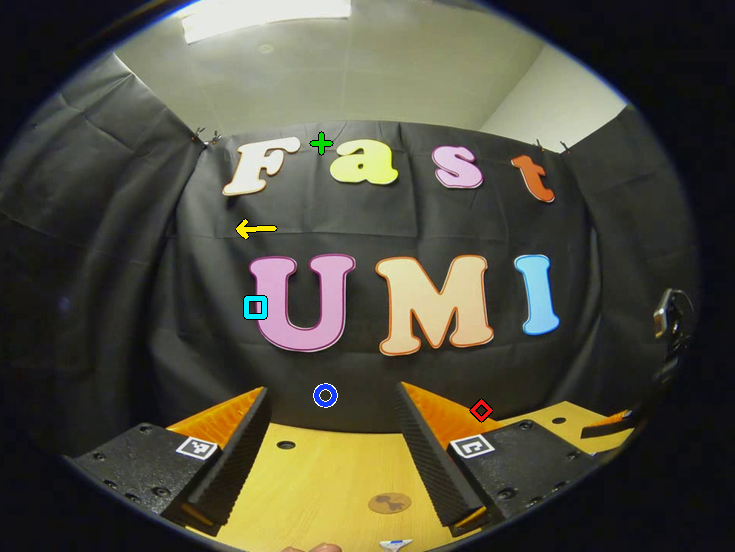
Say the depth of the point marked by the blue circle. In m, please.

0.625 metres.

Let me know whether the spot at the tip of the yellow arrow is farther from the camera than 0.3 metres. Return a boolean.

True

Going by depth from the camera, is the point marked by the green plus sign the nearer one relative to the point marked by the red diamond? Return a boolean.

False

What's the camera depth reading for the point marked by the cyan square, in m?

0.649 metres.

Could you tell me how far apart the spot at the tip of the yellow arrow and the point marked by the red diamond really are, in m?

1.053 metres.

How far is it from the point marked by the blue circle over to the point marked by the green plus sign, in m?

1.058 metres.

